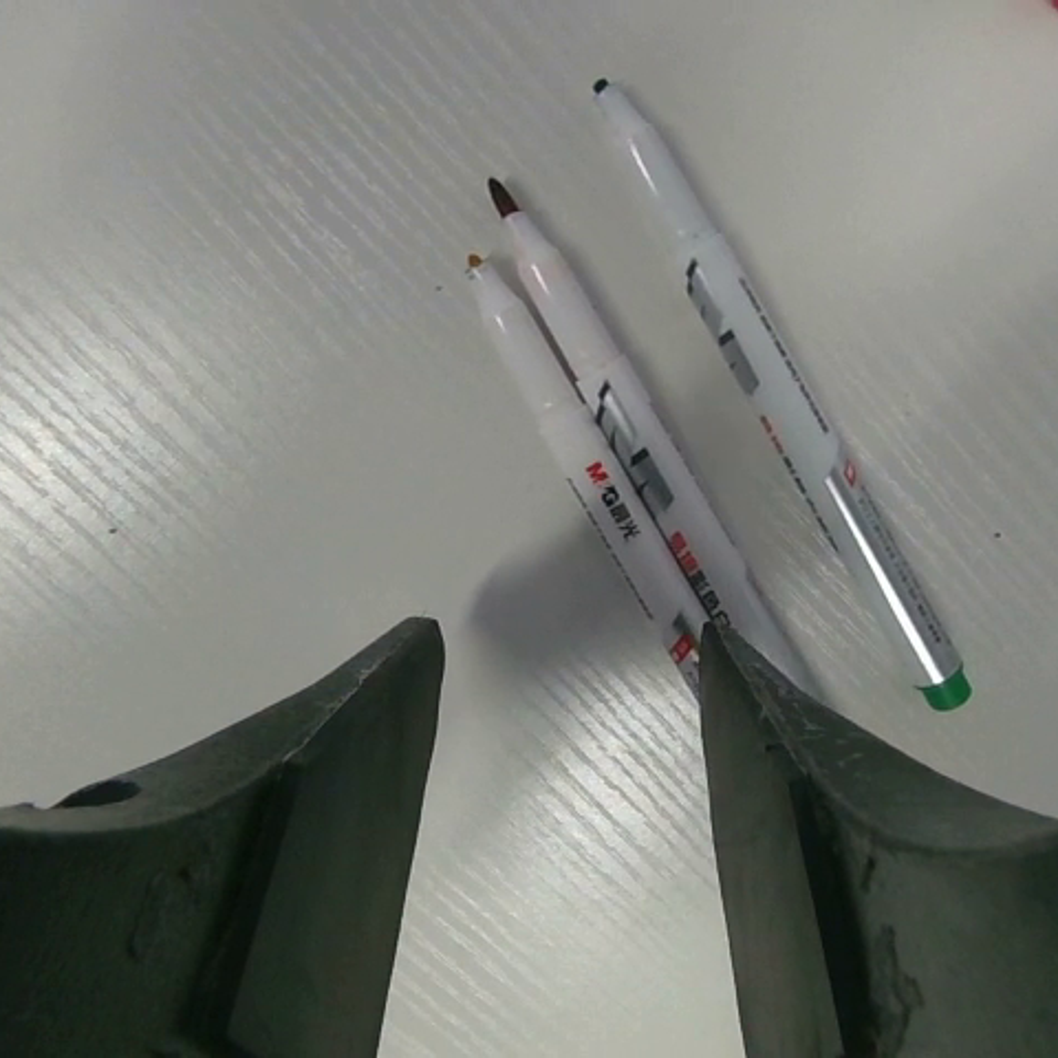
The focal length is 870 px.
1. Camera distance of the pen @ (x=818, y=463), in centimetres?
15.3
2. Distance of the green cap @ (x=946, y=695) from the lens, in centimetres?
16.5
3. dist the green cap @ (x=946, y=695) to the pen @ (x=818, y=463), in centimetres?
5.3
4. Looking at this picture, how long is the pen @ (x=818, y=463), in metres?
0.129
